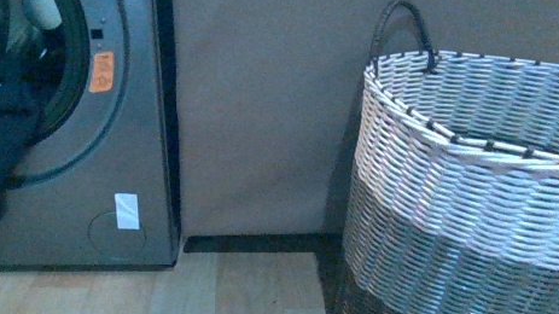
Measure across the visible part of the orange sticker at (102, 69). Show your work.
True size: about 6.1 cm
Endpoints: (102, 52), (102, 92)
Apparent size = 92 - 52 = 40 px
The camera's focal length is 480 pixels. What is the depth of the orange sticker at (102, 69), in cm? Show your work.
Distance = focal length * true size / apparent size = 480 * 6.1 / 40 = 73.2 cm
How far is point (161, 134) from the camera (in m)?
0.80
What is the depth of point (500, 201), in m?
0.52
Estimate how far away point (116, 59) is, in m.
0.75
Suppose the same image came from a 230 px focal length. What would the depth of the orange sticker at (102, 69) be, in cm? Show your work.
Distance = focal length * true size / apparent size = 230 * 6.1 / 40 = 35.1 cm
